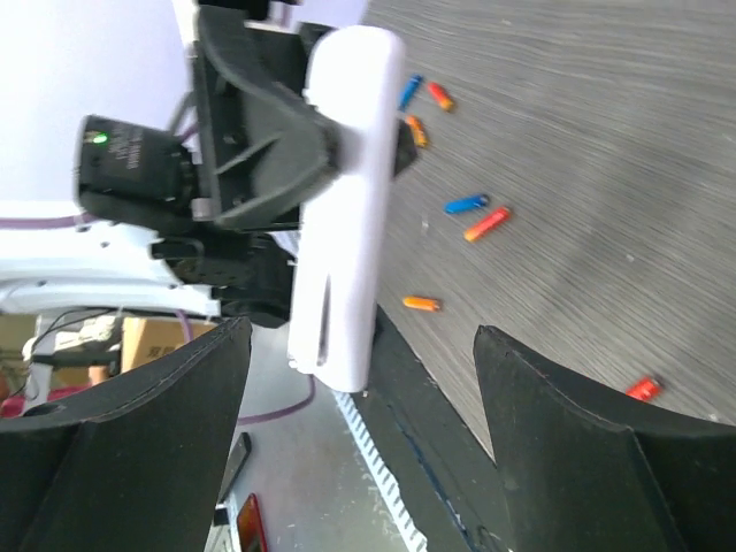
Input: How much deeper does the surface at 582,277 sit in the image than the surface at 181,372 in metres?
Output: The surface at 582,277 is farther by 0.196 m.
Input: Depth ordering question: the surface at 642,529 in front of the surface at 545,242 relative to the camera? Write 1 for yes and 0 for no.
Output: 1
Input: Please report the distance between the lens and the surface at 484,489. [metres]
Output: Looks like 0.329 m.
Input: Tell me the distance between the camera and the surface at 518,159. [metres]
Output: Depth: 0.350 m.
